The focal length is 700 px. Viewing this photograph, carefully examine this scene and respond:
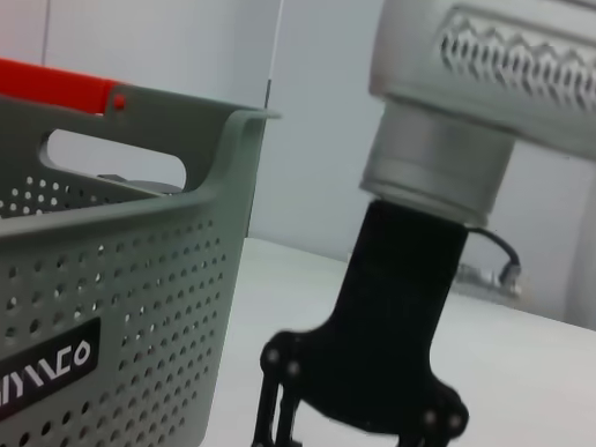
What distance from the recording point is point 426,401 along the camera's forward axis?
262 millimetres

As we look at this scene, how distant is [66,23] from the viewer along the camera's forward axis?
1.864ft

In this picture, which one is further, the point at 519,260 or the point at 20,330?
the point at 519,260

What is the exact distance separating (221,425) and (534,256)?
501 mm

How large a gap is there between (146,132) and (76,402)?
208mm

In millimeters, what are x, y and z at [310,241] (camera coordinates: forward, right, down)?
(899, 15, 24)

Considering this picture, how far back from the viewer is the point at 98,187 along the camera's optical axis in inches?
17.44

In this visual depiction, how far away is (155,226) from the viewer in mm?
279

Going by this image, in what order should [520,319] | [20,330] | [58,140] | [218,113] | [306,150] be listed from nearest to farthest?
1. [20,330]
2. [218,113]
3. [58,140]
4. [520,319]
5. [306,150]

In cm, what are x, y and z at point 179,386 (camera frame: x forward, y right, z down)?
(33.5, -5.7, 7.8)

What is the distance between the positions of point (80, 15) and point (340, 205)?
0.408 metres

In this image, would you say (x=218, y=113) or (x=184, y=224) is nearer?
(x=184, y=224)

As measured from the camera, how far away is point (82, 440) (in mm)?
267

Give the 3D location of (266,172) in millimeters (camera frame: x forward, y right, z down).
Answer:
(906, -41, -66)

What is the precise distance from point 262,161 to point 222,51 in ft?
0.547

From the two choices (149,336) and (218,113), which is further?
(218,113)

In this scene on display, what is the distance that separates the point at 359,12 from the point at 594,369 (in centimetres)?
46.9

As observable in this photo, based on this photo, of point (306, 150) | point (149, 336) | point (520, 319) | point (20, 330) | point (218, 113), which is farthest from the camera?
point (306, 150)

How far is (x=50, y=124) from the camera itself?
0.450m

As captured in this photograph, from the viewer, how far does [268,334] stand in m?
0.586

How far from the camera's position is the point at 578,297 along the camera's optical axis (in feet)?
2.628

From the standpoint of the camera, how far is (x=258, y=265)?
31.00 inches

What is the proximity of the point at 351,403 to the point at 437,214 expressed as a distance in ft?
0.256
